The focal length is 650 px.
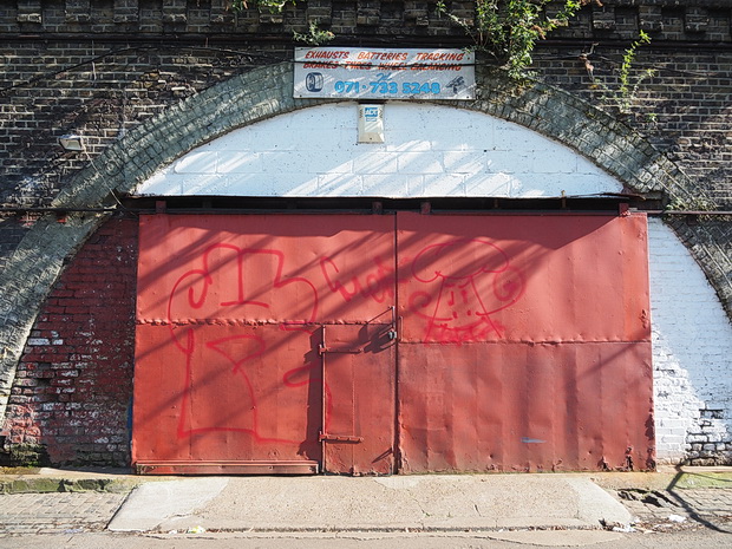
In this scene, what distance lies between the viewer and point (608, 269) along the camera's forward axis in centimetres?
712

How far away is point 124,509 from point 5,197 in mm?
3623

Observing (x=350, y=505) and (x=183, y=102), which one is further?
(x=183, y=102)

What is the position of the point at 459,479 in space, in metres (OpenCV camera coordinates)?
(0.96, 2.10, 6.69)

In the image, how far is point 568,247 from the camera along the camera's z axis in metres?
7.13

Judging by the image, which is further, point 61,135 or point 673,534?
point 61,135

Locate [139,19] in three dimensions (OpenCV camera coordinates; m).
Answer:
(-2.50, -2.82, 7.23)

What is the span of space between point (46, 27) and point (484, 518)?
22.5 feet

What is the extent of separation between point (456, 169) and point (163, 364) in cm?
378

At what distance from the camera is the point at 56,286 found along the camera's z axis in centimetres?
708

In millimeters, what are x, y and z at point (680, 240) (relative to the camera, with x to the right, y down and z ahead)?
(3502, -381, 7277)

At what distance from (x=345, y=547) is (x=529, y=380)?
2.78 m

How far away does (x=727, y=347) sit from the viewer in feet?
23.6

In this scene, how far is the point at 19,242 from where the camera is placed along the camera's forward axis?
7074 millimetres

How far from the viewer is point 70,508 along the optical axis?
6121 millimetres

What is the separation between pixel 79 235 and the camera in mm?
7090

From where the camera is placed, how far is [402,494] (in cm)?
633

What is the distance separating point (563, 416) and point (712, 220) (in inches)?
109

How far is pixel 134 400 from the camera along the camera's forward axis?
6.84m

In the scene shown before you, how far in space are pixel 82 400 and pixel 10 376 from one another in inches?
31.3
